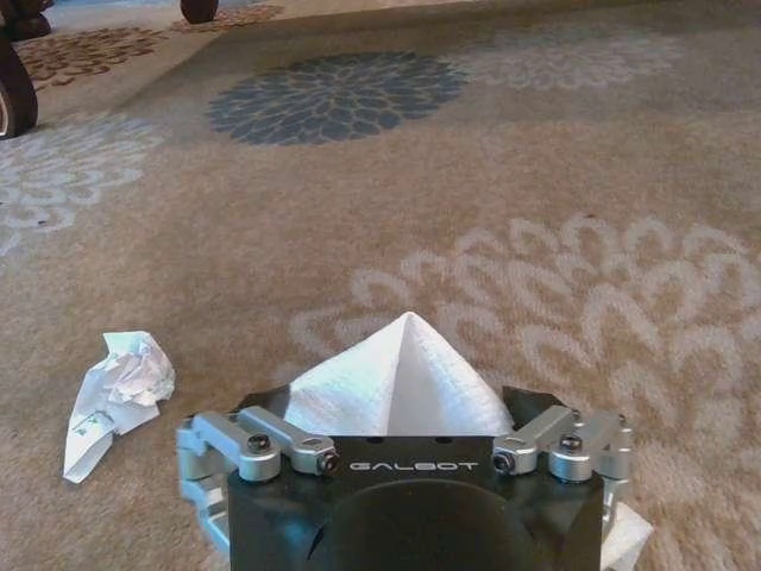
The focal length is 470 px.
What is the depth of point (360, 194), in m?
0.437
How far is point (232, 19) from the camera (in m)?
1.166
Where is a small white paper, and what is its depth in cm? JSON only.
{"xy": [120, 391], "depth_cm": 25.1}
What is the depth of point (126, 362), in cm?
25.5
